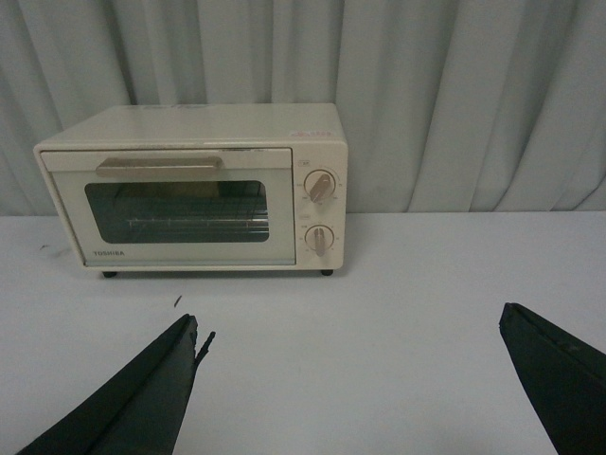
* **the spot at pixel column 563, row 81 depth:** 55.7 centimetres
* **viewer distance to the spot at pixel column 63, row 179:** 43.5 centimetres
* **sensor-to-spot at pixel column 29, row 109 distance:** 58.7 centimetres
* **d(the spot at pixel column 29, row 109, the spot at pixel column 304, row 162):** 47.6 centimetres
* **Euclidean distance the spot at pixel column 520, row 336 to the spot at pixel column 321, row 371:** 33.1 centimetres
